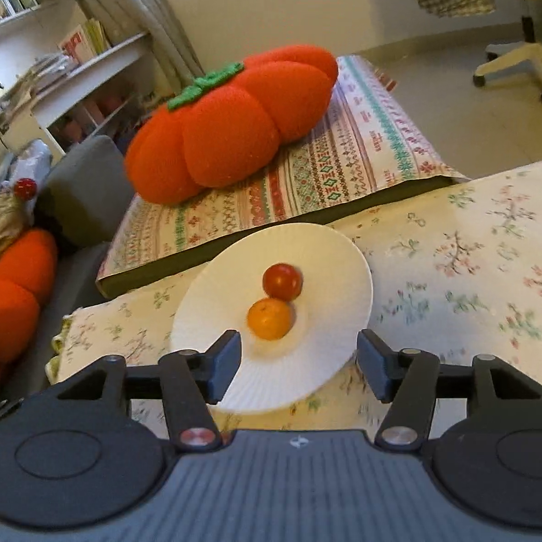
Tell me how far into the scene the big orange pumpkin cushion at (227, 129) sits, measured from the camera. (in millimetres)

375 millimetres

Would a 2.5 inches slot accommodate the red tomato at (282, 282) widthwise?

yes

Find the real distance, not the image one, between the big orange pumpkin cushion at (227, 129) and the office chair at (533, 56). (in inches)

50.3 inches

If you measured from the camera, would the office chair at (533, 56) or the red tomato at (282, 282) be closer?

the red tomato

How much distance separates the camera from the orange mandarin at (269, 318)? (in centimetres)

31.3 centimetres

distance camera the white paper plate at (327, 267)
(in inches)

13.3 inches

